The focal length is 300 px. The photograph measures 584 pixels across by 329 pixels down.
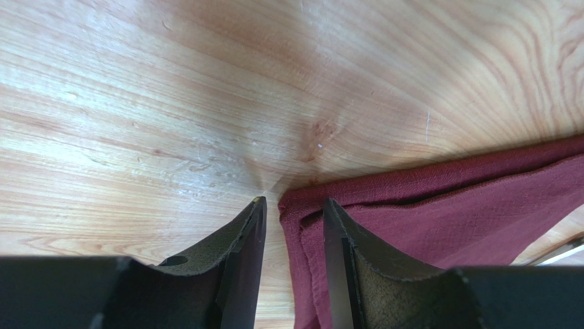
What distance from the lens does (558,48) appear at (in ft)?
0.409

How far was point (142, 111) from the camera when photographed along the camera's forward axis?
107 millimetres

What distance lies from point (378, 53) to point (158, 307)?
105 mm

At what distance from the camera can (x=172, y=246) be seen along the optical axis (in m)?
0.177

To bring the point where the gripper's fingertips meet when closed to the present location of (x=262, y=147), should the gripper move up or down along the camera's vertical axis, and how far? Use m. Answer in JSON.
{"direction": "up", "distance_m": 0.028}

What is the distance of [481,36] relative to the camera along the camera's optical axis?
11.2 cm

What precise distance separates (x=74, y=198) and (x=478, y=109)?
193 millimetres

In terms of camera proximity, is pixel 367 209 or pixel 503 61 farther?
pixel 367 209

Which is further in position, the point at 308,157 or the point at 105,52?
the point at 308,157

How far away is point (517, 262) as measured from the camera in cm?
35.0

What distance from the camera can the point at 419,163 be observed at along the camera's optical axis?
165 millimetres

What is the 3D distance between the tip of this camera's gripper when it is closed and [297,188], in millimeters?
13

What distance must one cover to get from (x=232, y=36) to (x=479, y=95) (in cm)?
11.3

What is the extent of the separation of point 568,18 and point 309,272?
195mm

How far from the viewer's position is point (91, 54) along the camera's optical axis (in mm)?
89

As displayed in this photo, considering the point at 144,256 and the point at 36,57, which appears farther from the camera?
the point at 144,256

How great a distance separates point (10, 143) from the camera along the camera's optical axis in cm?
10.6

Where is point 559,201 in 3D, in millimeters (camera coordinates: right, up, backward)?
(195, -25, -217)

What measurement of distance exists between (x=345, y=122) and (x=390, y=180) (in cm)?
5.2

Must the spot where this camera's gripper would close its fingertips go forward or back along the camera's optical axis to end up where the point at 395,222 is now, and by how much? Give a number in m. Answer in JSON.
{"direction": "forward", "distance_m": 0.038}

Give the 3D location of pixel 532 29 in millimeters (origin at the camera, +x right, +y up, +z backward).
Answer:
(93, 54, -115)

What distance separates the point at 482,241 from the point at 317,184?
0.164 metres

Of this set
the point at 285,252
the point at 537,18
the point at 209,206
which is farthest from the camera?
the point at 285,252

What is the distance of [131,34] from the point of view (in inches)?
3.45

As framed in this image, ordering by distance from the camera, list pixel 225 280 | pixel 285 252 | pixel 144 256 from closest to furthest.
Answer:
pixel 225 280 → pixel 144 256 → pixel 285 252

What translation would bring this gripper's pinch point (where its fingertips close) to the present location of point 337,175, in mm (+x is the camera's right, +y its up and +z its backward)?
(23, 15, -9)

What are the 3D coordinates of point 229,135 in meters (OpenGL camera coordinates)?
(-0.028, 0.013, -0.123)
